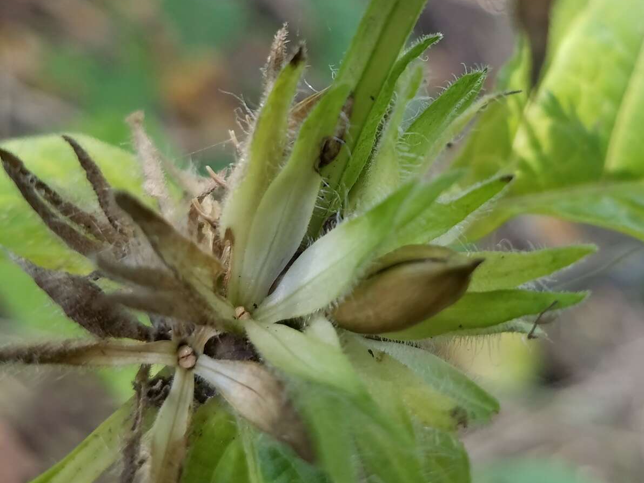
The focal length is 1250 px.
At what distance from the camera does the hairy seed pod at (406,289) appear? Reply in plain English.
The distance between the lens and the hairy seed pod at (406,289) is 80mm.

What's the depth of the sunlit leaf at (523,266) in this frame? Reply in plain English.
The depth of the sunlit leaf at (523,266) is 89mm.

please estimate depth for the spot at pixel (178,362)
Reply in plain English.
In camera coordinates, the spot at pixel (178,362) has a depth of 84mm.

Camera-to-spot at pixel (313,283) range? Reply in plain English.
The spot at pixel (313,283) sits 84mm from the camera.

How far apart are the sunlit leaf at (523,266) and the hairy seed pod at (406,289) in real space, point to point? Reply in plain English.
The real-world distance between the sunlit leaf at (523,266) and the hairy seed pod at (406,289) is approximately 12mm.

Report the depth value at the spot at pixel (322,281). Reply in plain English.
In camera coordinates, the spot at pixel (322,281) has a depth of 83mm.

